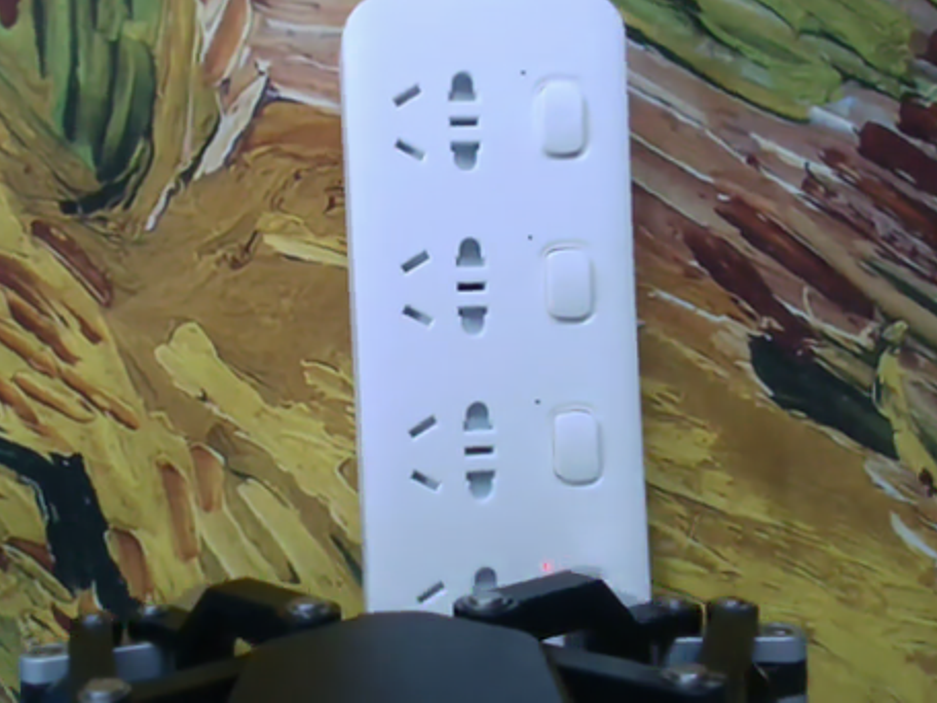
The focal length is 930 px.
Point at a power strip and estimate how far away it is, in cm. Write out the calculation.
Pixel: (485, 134)
Edges: (351, 305), (634, 292)
Size in the image = sqrt((634 - 351)^2 + (305 - 292)^2) = 283 px
Actual size: about 7.3 cm
Distance from the camera = focal length * actual size / size in the image = 930 * 7.3 / 283 = 24.0 cm
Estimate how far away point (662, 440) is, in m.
0.268
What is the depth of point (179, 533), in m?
0.255
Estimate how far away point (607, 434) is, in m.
0.238
